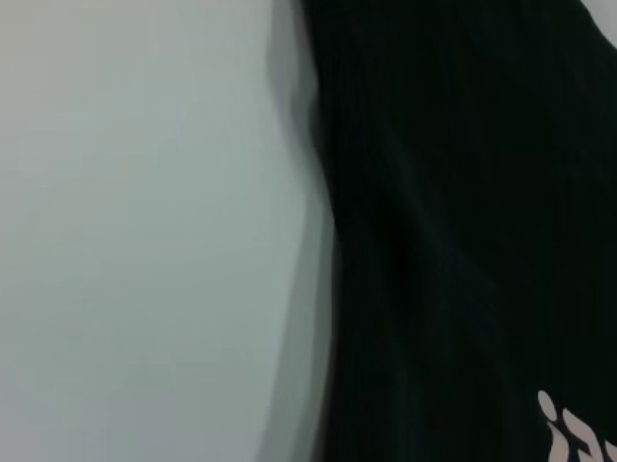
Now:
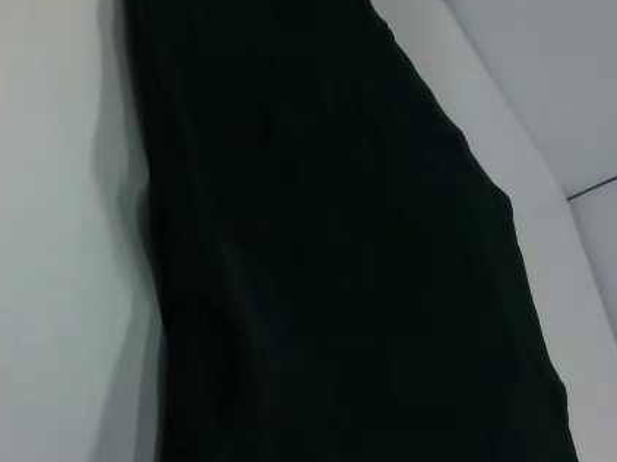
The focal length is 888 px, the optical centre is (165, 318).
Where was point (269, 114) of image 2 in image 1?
[429, 26]
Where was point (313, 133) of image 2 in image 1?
[472, 46]
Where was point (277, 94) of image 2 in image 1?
[435, 6]
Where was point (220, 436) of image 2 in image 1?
[395, 331]
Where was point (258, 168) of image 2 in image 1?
[419, 79]
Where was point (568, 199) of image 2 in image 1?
out of view
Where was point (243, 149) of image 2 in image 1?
[405, 60]
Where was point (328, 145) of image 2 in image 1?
[486, 59]
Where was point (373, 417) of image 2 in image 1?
[536, 330]
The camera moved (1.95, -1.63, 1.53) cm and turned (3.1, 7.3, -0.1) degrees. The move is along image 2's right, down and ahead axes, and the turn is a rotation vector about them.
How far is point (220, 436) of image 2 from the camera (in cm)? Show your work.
Same point in image 1: (395, 331)
Lens distortion: small
Corrected for the turn = (395, 331) rotated by (-3.1, -7.3, 0.1) degrees = (278, 379)
Parallax in x = 278 - 220 = 58 px
Pixels from centre = 278 - 165 = 113 px
Depth = (focal length * move right - pixels from centre * move ahead) / parallax = (888 * 1.95 - 113 * 1.53) / 58 = (1731.6 - 172.89) / 58 = 1558.71 / 58 = 26.9 cm
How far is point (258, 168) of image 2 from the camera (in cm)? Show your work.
Same point in image 1: (419, 79)
Lens distortion: small
Corrected for the turn = (419, 79) rotated by (-3.1, -7.3, 0.1) degrees = (298, 136)
Parallax in x = 298 - 258 = 40 px
Pixels from centre = 298 - 165 = 133 px
Depth = (focal length * move right - pixels from centre * move ahead) / parallax = (888 * 1.95 - 133 * 1.53) / 40 = (1731.6 - 203.49) / 40 = 1528.11 / 40 = 38.2 cm
